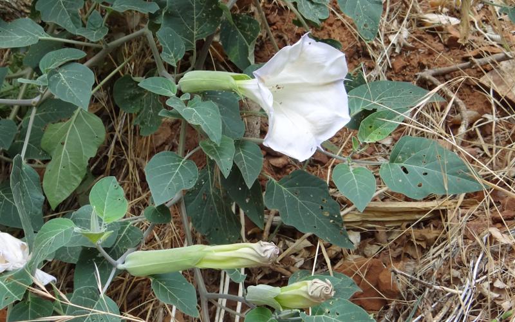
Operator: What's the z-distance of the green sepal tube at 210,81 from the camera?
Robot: The green sepal tube at 210,81 appears at a camera distance of 93.8 cm.
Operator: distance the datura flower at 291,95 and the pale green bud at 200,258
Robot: Measured in 3D, the distance from the datura flower at 291,95 to the pale green bud at 200,258 is 20.2 cm.
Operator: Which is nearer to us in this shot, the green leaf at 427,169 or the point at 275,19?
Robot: Measured from the camera, the closer of the green leaf at 427,169 and the point at 275,19 is the green leaf at 427,169.
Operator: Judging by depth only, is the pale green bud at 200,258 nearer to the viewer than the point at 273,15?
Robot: yes
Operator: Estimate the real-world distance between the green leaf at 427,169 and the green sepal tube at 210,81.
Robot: The vector from the green leaf at 427,169 to the green sepal tube at 210,81 has a length of 25.3 cm.
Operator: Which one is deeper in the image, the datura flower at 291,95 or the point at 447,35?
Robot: For the point at 447,35 versus the datura flower at 291,95, the deeper object is the point at 447,35.
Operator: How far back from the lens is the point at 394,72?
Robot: Looking through the camera, the point at 394,72 is about 127.9 cm away.
